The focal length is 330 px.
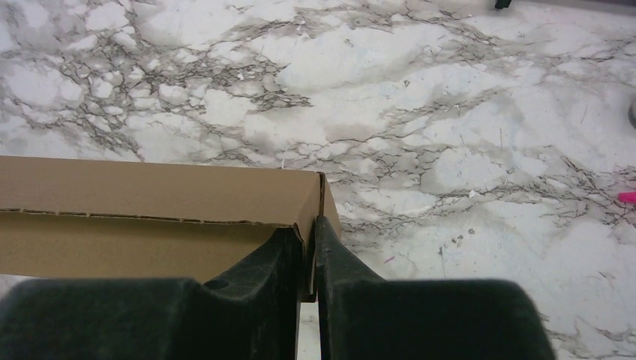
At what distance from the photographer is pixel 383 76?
0.351 meters

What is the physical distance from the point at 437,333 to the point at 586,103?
15.68 inches

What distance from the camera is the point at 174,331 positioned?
3.5 centimetres

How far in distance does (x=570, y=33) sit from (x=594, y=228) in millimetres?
201

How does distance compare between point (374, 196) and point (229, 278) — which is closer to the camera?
point (229, 278)

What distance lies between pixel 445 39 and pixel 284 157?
0.708 feet

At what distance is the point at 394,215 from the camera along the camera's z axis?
0.326m

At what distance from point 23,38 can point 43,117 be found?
11.7 cm

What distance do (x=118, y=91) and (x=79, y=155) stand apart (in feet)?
0.289

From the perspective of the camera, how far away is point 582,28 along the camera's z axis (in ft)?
1.095

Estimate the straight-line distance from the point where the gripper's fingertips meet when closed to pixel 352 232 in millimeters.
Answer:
186

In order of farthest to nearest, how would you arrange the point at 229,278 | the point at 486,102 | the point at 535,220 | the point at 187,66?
1. the point at 187,66
2. the point at 486,102
3. the point at 535,220
4. the point at 229,278

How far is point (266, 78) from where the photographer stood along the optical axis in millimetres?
367

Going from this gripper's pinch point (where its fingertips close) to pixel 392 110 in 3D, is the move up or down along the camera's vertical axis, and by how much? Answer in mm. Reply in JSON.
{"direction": "up", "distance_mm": 94}

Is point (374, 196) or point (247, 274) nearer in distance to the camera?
point (247, 274)

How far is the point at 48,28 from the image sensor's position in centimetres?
41.4

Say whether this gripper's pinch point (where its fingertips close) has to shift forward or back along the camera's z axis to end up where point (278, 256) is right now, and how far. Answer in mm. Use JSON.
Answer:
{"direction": "back", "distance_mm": 54}

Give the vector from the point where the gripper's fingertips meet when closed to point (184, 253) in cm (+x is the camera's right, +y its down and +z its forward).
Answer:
(-6.6, 1.9, 2.1)

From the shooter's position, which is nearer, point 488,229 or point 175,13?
point 488,229

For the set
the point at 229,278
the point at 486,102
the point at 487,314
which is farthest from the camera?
the point at 486,102

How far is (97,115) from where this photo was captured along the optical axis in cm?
38.5

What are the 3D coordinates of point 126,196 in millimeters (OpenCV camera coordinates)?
(-102, 7, 170)

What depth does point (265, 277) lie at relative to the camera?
0.253 ft

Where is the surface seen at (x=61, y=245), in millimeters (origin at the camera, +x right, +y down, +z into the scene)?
(-137, 34, 171)

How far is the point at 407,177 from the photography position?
1.085 ft

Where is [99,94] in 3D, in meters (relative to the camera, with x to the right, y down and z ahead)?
(-0.267, -0.106, 0.389)

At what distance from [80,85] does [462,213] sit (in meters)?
0.464
